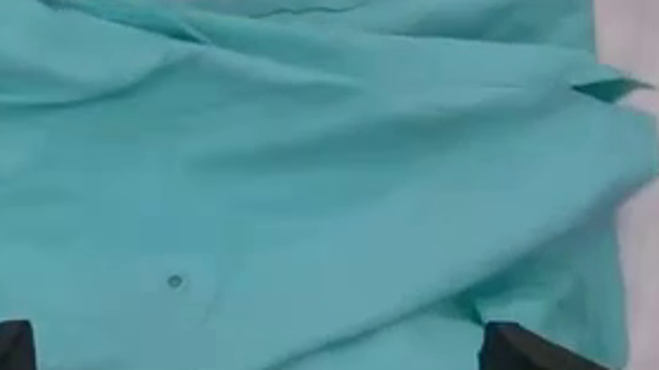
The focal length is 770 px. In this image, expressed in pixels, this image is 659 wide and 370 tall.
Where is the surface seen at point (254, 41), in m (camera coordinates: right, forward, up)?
(-0.039, 0.393, 0.072)

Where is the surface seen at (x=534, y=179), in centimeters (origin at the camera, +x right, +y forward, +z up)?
(9.3, 38.3, 0.2)

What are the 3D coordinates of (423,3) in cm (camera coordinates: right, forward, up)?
(4.4, 40.9, 9.1)

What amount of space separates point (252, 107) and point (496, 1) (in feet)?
0.43

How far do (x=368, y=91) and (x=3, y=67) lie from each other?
18.6cm

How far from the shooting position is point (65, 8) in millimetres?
396

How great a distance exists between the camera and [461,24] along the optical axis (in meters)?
0.41

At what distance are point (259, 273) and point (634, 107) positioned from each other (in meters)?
0.22

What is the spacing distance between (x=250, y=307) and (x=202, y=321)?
0.077ft

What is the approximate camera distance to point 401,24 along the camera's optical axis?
0.41m

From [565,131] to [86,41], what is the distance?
0.24m

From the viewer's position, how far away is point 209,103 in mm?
390

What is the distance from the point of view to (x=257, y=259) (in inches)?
14.73

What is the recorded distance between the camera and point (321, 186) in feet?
1.28

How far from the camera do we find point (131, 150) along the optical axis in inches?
15.34

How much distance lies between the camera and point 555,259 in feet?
1.29

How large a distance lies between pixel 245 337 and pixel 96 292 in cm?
7.9

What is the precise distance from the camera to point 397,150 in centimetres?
39.0
